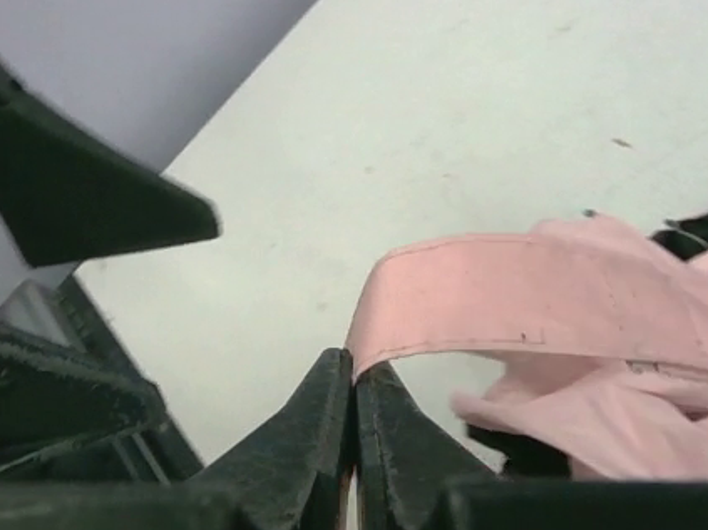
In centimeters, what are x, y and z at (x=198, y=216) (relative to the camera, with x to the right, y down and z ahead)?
(-5.5, -1.7, 25.7)

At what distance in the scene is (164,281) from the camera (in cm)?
63.6

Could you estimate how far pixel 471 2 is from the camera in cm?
61.9

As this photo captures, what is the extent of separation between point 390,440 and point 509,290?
0.042 meters

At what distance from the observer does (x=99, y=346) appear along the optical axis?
2.097 feet

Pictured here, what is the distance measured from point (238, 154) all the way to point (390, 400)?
23.27 inches

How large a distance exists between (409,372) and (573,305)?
13.45 inches

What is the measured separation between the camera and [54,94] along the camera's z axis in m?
0.686

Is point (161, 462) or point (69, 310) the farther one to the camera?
point (69, 310)

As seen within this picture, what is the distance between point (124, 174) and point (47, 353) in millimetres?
95

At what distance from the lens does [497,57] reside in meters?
0.566

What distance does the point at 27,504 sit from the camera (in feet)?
0.108

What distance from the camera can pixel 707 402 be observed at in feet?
0.809

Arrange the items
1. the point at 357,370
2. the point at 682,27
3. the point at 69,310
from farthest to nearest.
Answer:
1. the point at 69,310
2. the point at 682,27
3. the point at 357,370

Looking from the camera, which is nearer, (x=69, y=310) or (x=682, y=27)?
(x=682, y=27)

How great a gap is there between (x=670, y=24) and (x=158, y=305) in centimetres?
45.3

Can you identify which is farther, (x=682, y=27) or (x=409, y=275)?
(x=682, y=27)

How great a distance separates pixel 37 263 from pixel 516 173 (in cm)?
33.1

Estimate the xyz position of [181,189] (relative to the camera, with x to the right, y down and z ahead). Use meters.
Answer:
(-0.060, -0.026, 0.255)

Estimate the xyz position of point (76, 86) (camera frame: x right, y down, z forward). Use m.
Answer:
(-0.263, -0.170, 0.694)

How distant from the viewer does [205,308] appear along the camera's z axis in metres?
0.593

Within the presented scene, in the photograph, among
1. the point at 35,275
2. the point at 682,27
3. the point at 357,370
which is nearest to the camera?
the point at 357,370

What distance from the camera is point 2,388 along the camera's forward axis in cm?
17.0
